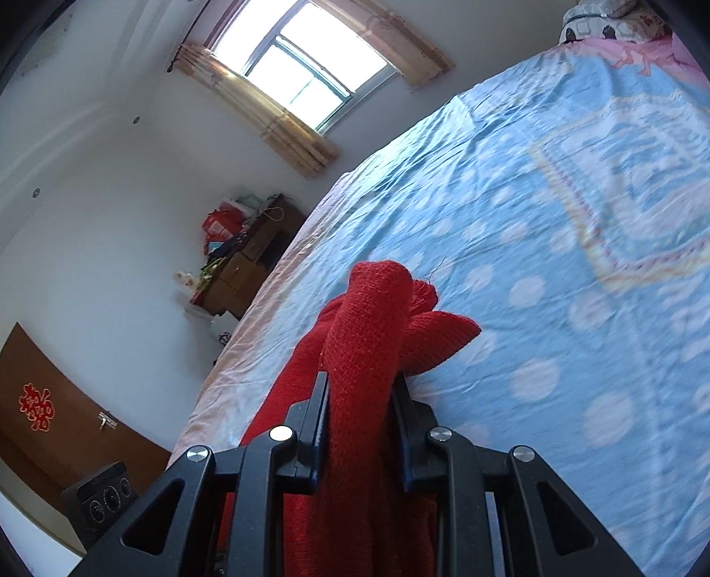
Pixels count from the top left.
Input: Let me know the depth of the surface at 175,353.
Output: Approximately 1.77 metres
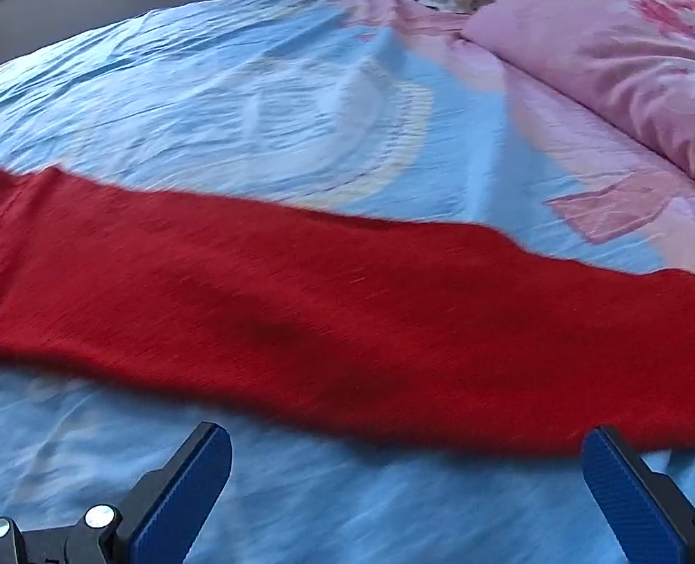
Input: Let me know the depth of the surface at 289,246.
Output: Approximately 0.19 metres
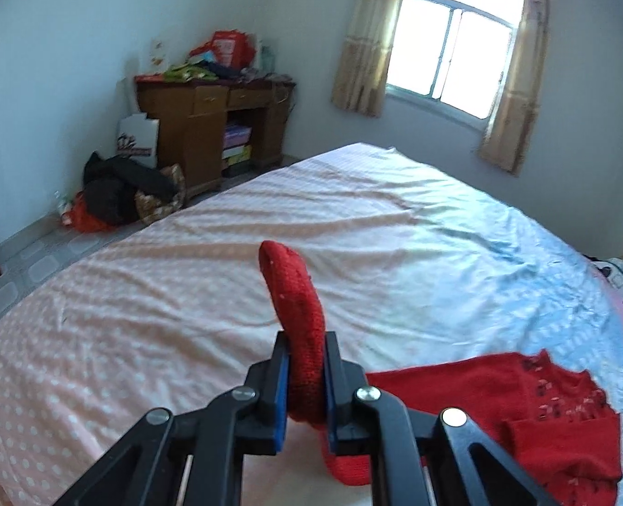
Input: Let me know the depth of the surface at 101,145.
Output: Approximately 1.24 metres
